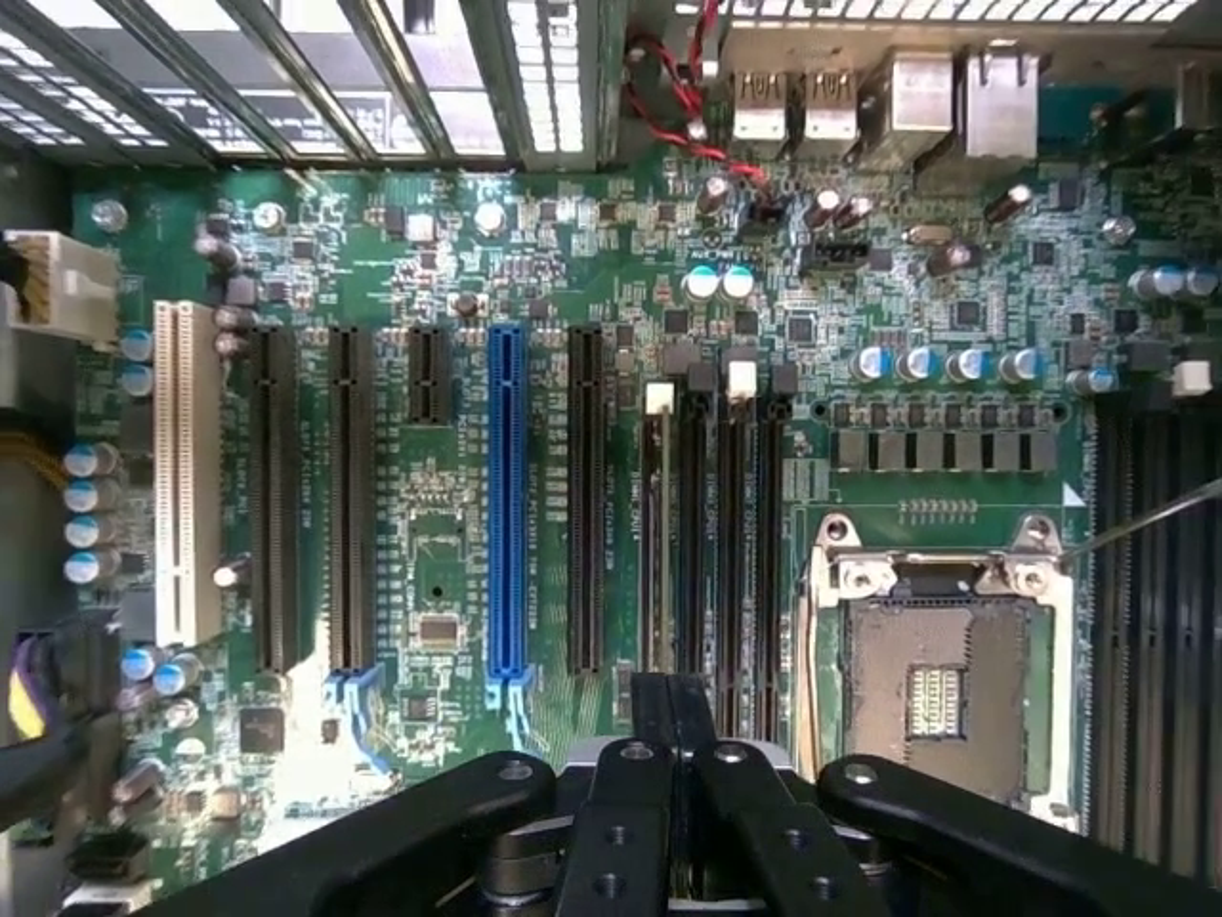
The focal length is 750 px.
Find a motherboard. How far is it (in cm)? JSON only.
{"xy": [447, 453], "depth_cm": 20.1}
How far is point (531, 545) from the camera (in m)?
0.20
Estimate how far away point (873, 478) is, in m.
0.20
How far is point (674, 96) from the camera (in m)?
0.18
